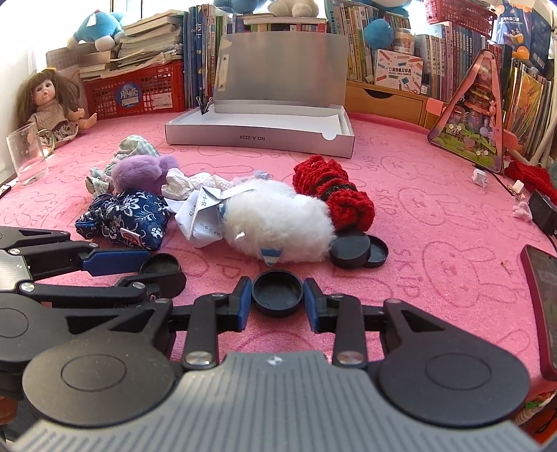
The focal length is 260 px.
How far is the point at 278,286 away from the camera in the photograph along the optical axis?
0.514 ft

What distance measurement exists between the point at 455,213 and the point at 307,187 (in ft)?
0.618

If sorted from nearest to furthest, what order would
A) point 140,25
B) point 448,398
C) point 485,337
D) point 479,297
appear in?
point 448,398, point 485,337, point 479,297, point 140,25

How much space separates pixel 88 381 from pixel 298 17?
69.0 cm

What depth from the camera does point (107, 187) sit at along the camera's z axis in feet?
0.779

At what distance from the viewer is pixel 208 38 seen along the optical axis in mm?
512

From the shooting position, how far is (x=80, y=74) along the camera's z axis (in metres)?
0.542

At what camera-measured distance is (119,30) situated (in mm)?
499

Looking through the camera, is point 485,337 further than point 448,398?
Yes

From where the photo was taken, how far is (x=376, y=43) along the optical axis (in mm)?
475

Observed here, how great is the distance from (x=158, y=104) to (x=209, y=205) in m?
0.584

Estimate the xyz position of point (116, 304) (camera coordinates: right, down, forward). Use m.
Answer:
(-0.074, 0.039, 0.100)

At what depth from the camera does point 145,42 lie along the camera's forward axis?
0.503 metres

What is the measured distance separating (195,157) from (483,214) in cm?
40.1

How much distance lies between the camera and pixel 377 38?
1.508 ft

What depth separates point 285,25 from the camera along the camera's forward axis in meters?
0.503

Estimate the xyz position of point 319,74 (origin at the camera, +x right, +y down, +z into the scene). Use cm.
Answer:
(9.8, -33.3, 51.5)

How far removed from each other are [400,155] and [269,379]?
1.389 feet

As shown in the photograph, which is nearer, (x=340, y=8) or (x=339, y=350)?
(x=339, y=350)

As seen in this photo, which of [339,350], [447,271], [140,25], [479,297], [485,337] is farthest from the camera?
[140,25]

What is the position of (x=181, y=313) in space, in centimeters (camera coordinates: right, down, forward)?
(-3.6, 3.4, 8.9)

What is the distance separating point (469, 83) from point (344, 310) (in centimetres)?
52.2

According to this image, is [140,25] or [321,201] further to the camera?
[140,25]
